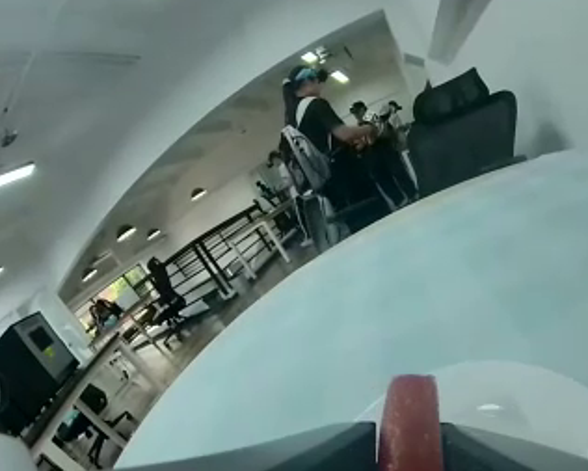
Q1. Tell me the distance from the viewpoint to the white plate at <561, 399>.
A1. 7.6cm

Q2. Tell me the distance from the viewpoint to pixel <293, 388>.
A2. 23.4cm

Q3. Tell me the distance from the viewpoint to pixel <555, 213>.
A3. 22.4cm

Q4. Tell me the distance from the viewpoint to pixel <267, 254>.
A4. 547.3cm

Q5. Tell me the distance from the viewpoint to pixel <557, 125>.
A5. 79.9cm

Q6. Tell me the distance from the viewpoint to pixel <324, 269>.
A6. 49.1cm

